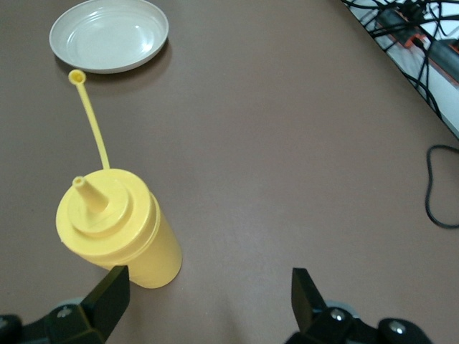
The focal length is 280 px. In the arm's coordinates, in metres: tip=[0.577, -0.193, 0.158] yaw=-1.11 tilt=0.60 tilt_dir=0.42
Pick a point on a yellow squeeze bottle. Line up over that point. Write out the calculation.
Yellow squeeze bottle: pixel (112, 222)
Spot straight below the gripper: (217, 295)
Error right in the picture: about -0.060 m
Error up in the picture: about 0.028 m
Picture right, in the arm's axes = (cos(yaw), sin(yaw)) = (cos(-1.11), sin(-1.11)) = (0.445, -0.896)
Picture up, in the arm's axes = (-sin(yaw), cos(yaw)) = (0.896, 0.445)
Move = error right * picture right + error up * picture up = -0.060 * (0.445, -0.896) + 0.028 * (0.896, 0.445) = (-0.002, 0.066) m
New position = tip + move = (0.577, -0.193) + (-0.002, 0.066) = (0.575, -0.127) m
Distance to move = sqrt((-0.002)^2 + 0.066^2) = 0.066 m
Lined up to begin with (within 0.02 m)? 0.066 >= 0.02, so no
